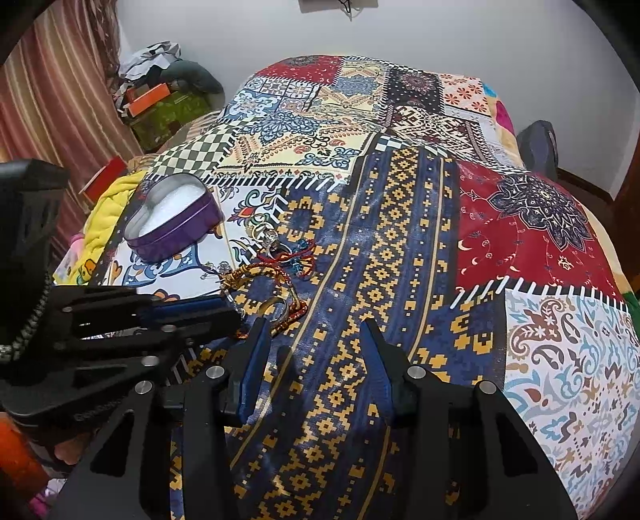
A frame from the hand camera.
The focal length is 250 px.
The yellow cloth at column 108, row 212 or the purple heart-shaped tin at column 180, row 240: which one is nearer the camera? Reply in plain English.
Measured from the camera, the closer of the yellow cloth at column 108, row 212 and the purple heart-shaped tin at column 180, row 240 is the purple heart-shaped tin.
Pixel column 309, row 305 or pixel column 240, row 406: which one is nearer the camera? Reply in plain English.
Measured from the camera, the closer of pixel column 309, row 305 and pixel column 240, row 406 is pixel column 240, row 406.
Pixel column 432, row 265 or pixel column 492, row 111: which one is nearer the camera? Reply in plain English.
Measured from the camera, the closer of pixel column 432, row 265 and pixel column 492, row 111 is pixel column 432, row 265.
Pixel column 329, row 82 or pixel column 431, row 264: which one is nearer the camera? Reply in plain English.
Measured from the camera, the closer of pixel column 329, row 82 and pixel column 431, row 264 is pixel column 431, row 264.
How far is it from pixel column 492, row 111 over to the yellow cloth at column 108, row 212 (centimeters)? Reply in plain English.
The real-world distance between pixel column 492, row 111 and the yellow cloth at column 108, row 212 is approximately 95.3 centimetres.
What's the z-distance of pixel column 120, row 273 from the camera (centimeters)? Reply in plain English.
Seen from the camera, pixel column 120, row 273 lies at a depth of 19.9 centimetres.
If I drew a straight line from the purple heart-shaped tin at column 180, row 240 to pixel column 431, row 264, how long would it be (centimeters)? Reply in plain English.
The distance separating the purple heart-shaped tin at column 180, row 240 and pixel column 431, row 264 is roughly 20.8 centimetres.
